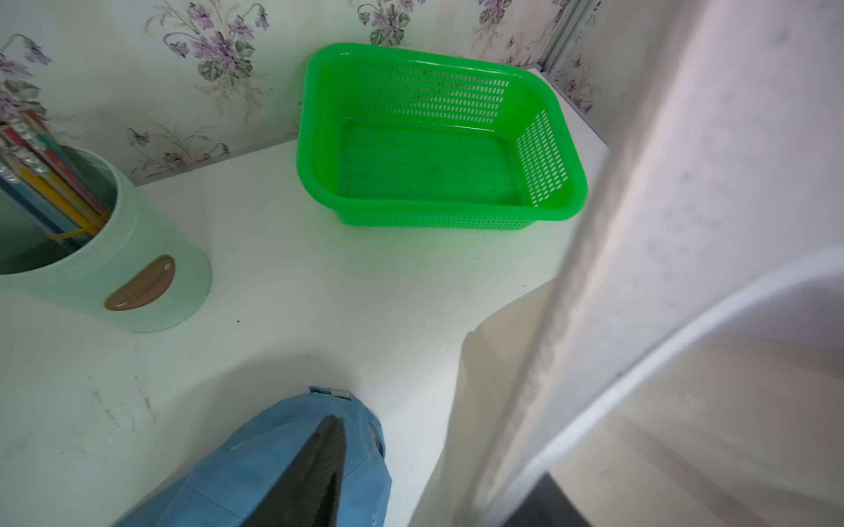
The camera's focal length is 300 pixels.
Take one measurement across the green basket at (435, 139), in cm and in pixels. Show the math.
Physical size: about 37.5 cm
Opposite edges: (300, 128), (578, 158)
Size in pixels = sqrt((578 - 300)^2 + (158 - 128)^2) = 280 px
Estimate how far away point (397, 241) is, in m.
0.42
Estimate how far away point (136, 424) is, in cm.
29.2
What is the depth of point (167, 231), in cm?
27.9
